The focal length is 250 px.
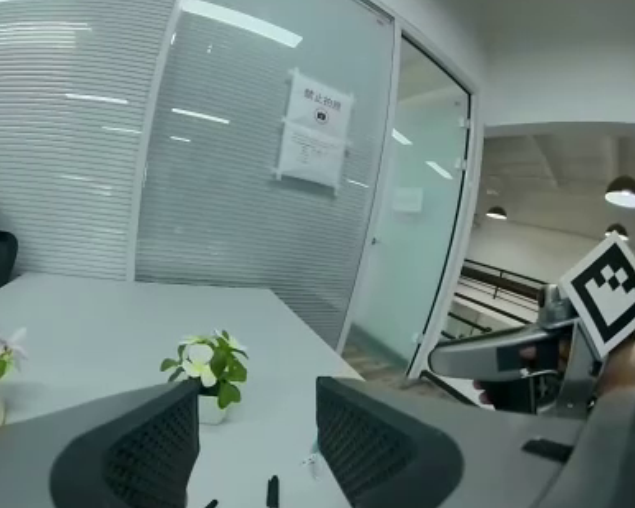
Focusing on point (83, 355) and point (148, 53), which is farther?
point (148, 53)

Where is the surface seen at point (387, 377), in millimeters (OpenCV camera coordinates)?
(624, 1036, 2007)

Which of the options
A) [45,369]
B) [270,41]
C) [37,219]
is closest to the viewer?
[45,369]

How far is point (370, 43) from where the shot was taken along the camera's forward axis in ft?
3.77

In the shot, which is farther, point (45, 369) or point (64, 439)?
point (45, 369)

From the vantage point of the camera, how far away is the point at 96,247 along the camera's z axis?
26.28 inches

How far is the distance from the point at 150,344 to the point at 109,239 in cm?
51.0

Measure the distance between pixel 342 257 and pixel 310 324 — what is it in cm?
39.3

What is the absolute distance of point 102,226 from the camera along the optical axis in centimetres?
67.1

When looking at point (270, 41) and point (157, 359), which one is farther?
point (270, 41)

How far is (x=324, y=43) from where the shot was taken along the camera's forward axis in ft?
3.32

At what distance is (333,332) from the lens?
1.39 m

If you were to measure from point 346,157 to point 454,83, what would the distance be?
140.8cm

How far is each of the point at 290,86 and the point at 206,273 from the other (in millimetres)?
890

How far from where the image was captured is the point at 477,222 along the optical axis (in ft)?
14.68

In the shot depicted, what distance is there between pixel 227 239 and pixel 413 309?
5.746ft

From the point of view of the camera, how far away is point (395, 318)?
222.2 centimetres

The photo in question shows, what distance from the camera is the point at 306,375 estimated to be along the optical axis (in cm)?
52.8

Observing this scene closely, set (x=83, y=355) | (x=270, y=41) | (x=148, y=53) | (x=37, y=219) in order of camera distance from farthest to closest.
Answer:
(x=270, y=41) → (x=148, y=53) → (x=37, y=219) → (x=83, y=355)

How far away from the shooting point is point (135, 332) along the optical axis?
476 mm

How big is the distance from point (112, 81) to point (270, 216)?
823 mm

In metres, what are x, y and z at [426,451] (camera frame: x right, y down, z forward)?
(0.025, 0.041, 0.044)

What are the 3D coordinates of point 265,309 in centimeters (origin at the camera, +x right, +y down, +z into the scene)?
(-17.7, 19.7, 84.1)
